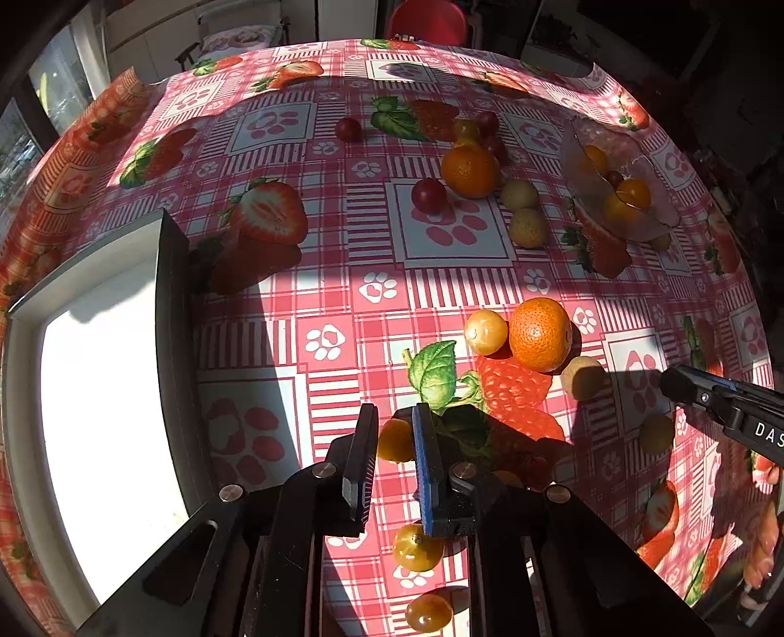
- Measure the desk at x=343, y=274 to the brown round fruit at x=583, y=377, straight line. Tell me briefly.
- That's roughly 13.9 cm.
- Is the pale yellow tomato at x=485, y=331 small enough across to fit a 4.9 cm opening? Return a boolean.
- true
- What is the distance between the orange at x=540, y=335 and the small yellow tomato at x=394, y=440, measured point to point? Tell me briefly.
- I'd say 7.9 cm.
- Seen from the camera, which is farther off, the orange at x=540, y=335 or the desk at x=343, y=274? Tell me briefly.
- That's the desk.
